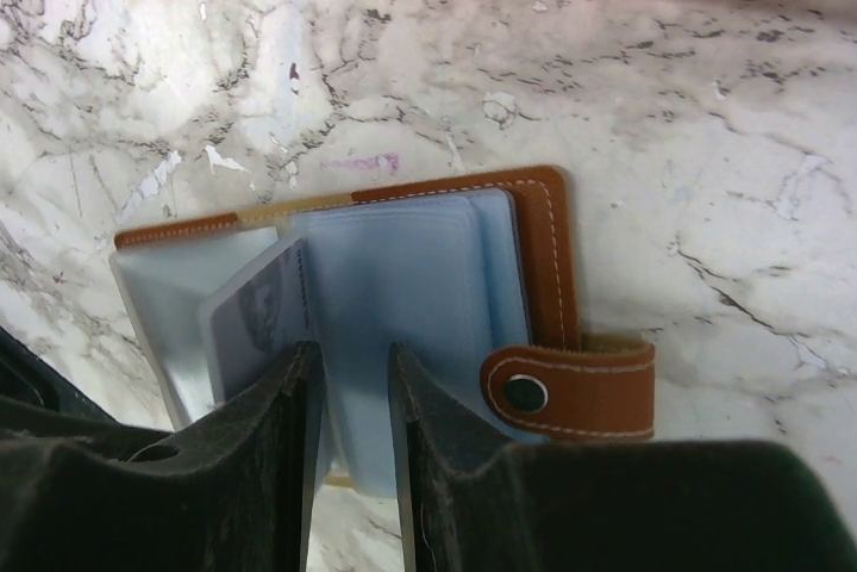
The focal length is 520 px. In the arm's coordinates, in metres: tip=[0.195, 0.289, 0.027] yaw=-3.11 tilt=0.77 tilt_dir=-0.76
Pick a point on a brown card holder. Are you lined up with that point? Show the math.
Brown card holder: at (590, 368)
Spot straight below the gripper: (364, 347)
Error right in the picture ≈ 0.062 m
Error up in the picture ≈ 0.014 m, after correcting for the viewing angle (in raw pixels, the point is below the landing spot)
Picture right, in the arm's axes = (cos(yaw), sin(yaw)) = (cos(-3.11), sin(-3.11)) = (-1.000, -0.032)
Picture up, in the arm's axes = (-sin(yaw), cos(yaw)) = (0.032, -1.000)
Move = error right · picture right + error up · picture up = 0.062 · (-1.000, -0.032) + 0.014 · (0.032, -1.000) = (-0.062, -0.016) m
New position = tip + move = (0.195, 0.289) + (-0.062, -0.016) = (0.133, 0.273) m
Length of the move = √((-0.062)² + (-0.016)²) = 0.064 m
Lined up (within 0.02 m)? 0.064 ≥ 0.02, so no
